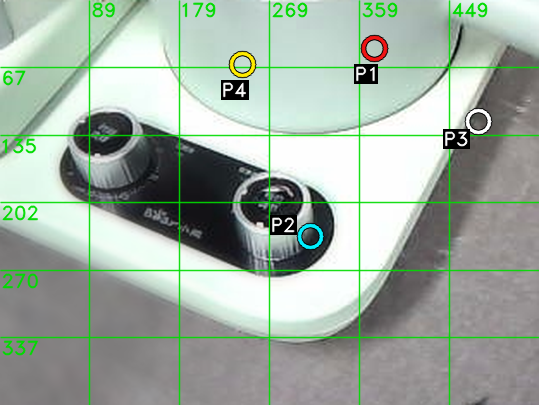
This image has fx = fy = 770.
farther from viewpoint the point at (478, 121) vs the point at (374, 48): The point at (478, 121).
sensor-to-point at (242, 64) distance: 13.5 inches.
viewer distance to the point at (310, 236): 13.1 inches.
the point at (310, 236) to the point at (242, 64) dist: 3.2 inches.
